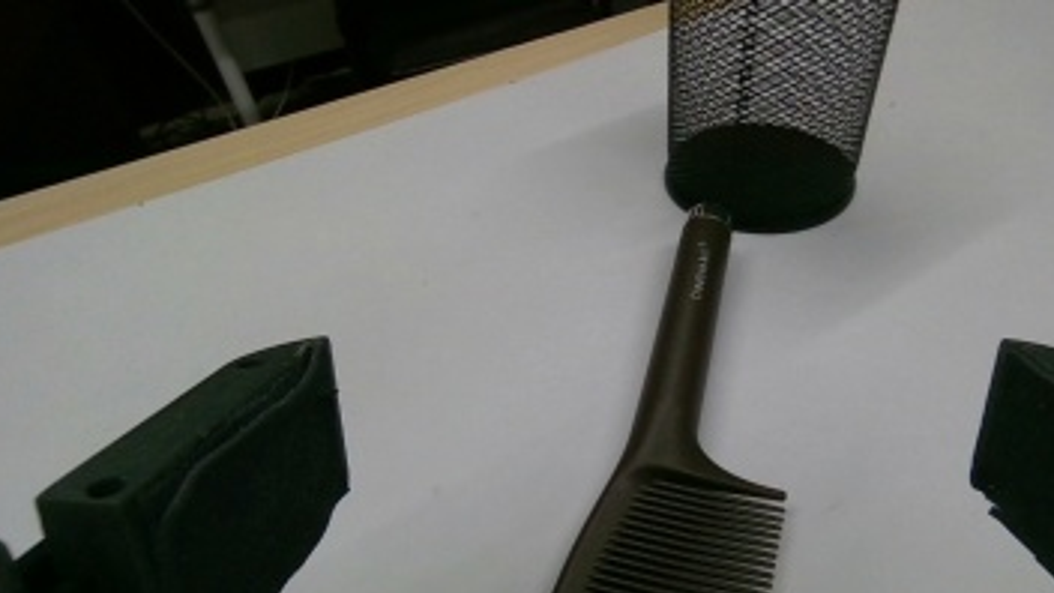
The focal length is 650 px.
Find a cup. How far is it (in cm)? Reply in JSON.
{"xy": [777, 91], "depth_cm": 22.7}
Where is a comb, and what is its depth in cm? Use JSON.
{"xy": [663, 570], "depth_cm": 15.9}
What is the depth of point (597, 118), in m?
0.342
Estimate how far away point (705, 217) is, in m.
0.240
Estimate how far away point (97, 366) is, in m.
0.226
